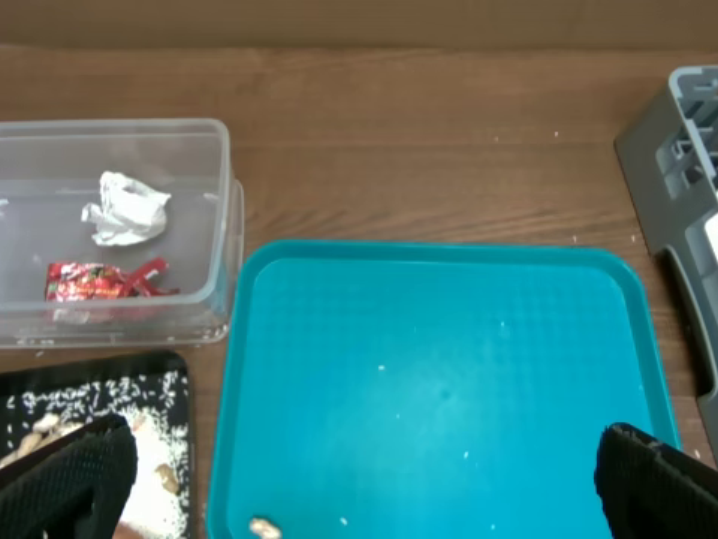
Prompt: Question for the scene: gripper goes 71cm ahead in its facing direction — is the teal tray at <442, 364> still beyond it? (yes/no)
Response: no

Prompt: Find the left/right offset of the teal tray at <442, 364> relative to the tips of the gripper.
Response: right 7.1cm

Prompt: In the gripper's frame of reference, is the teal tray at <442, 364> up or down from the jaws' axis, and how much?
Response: down 21.4cm

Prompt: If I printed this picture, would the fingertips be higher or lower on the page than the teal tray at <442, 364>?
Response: lower

